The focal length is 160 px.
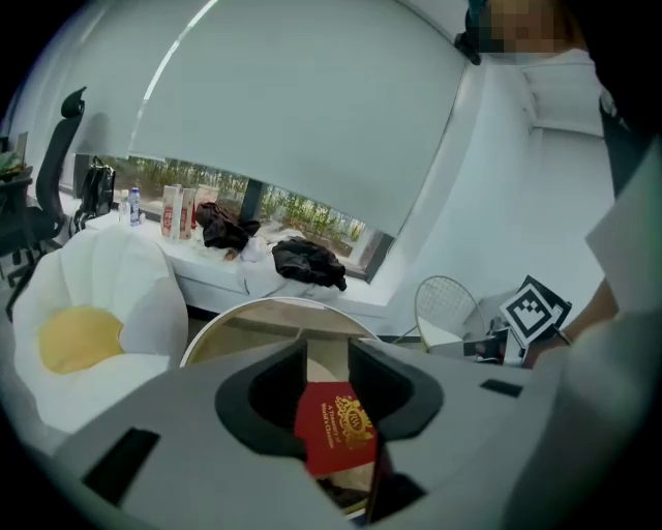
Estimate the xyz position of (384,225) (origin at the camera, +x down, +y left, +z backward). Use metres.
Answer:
(-0.242, -0.334, -0.921)

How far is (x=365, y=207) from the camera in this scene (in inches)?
33.12

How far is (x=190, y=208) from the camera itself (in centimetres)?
62.5

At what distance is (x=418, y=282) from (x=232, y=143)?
50.69 inches

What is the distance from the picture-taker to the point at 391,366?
0.219 ft

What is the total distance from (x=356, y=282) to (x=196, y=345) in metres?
0.982

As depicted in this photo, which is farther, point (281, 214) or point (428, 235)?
point (281, 214)

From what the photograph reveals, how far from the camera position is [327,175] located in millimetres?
719

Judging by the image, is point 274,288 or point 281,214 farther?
point 281,214

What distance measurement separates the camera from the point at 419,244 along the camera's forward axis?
2.762 ft

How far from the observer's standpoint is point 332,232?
128.1cm

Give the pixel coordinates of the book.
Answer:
(336, 430)

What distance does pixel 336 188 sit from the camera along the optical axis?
0.760 metres

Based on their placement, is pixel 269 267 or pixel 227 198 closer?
pixel 269 267

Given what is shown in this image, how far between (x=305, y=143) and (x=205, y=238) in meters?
0.631

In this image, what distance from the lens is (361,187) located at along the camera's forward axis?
0.785m

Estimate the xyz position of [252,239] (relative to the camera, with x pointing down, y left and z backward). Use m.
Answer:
(-0.134, 0.421, -0.795)

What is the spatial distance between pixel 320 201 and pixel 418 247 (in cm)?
61.9
